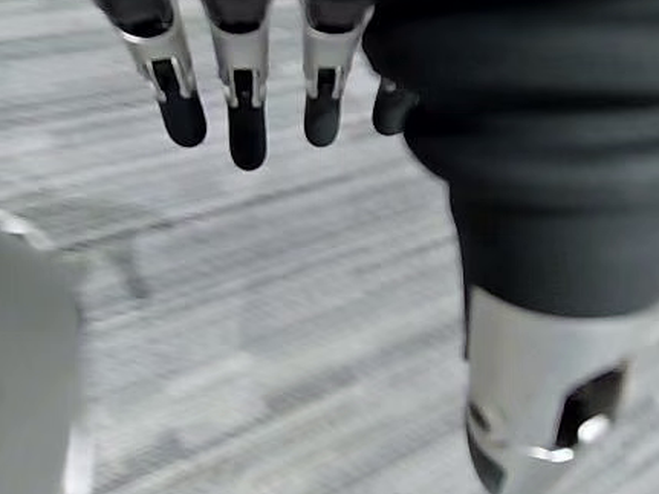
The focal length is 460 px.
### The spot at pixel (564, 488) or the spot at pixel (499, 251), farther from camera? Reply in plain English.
the spot at pixel (564, 488)

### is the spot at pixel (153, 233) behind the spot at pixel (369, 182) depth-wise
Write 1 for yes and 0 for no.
0

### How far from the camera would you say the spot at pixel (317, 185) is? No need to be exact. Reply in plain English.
Around 629 mm.

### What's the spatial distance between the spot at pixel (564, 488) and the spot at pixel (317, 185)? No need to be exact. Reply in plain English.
Somewhere around 641 mm.

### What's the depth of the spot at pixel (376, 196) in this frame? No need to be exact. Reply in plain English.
Depth: 667 mm.

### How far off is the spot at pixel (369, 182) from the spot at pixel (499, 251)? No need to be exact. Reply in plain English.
Straight line: 610 mm.

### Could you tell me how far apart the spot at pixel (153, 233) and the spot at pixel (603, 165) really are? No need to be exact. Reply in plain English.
roughly 535 mm

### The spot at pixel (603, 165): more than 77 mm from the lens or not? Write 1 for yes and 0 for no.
0

